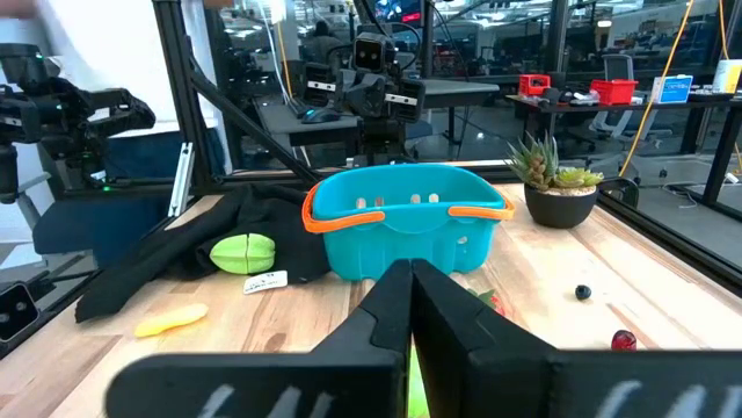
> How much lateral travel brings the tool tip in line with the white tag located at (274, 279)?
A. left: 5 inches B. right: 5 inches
A
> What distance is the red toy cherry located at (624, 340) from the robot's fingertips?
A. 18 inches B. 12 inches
B
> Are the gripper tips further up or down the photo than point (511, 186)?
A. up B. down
B
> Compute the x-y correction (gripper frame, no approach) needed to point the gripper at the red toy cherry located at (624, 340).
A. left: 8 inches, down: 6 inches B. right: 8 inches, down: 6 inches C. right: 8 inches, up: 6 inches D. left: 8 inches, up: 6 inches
B
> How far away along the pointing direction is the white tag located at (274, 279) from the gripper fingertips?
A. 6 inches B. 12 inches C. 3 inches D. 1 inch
B
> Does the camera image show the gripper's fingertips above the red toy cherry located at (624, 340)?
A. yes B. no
A
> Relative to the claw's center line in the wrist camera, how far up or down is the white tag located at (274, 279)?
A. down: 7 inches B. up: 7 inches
A
